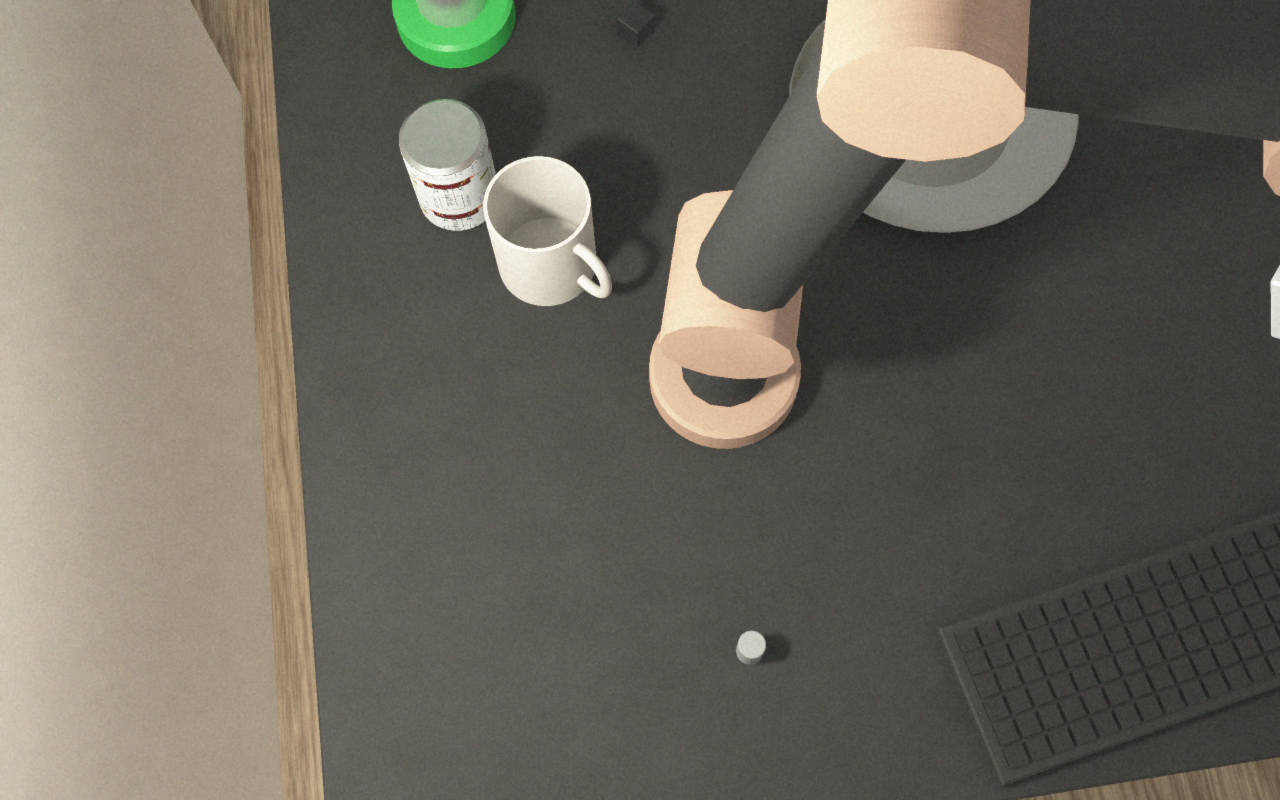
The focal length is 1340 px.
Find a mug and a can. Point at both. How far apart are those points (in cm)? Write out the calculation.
Mug: pixel (540, 220), depth ≈ 122.1 cm
Can: pixel (448, 162), depth ≈ 112.2 cm
Gap in the image plane ≈ 7.8 cm
Depth gap = 122.1 − 112.2 = 9.9 cm
Distance = √(gap in the image plane² + depth gap²) = √(7.8² + 9.9²) = 12.6 cm
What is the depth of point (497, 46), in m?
1.275
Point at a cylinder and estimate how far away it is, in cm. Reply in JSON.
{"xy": [750, 647], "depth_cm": 105.8}
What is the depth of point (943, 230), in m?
1.191
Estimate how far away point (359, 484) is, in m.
1.143
